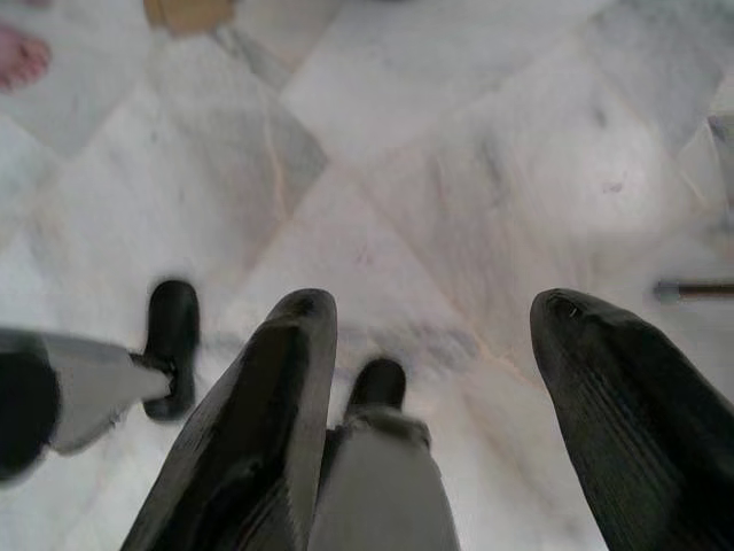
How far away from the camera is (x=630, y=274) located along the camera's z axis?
665 millimetres

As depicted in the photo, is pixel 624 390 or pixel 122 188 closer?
pixel 624 390

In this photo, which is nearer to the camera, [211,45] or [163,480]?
[163,480]

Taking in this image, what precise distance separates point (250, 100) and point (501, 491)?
668 mm

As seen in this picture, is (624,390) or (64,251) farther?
(64,251)

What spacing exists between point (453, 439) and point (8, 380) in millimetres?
516

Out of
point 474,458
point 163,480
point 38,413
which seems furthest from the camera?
point 474,458

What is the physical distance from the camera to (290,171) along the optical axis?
678 mm

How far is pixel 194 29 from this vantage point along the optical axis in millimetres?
698

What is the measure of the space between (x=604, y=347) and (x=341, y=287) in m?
0.593

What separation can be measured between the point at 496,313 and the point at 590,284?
14.2 cm

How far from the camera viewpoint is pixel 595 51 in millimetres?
697

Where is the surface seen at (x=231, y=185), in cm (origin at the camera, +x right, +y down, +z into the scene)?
(-20.0, -12.1, 67.9)

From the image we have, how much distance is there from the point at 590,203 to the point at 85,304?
2.463 feet

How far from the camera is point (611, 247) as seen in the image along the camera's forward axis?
0.669 meters

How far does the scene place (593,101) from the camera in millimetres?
690

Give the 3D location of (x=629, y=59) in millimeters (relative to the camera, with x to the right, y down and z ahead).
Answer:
(394, -315, 697)

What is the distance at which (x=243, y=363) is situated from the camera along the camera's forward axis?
67mm

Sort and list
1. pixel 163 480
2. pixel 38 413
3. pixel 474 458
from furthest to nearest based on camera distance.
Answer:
1. pixel 474 458
2. pixel 38 413
3. pixel 163 480

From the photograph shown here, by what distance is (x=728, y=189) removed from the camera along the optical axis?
67.8 centimetres

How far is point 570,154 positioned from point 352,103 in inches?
13.00

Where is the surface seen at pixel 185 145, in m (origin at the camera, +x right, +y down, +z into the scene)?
(-0.271, -0.183, 0.688)

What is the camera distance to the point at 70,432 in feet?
1.219
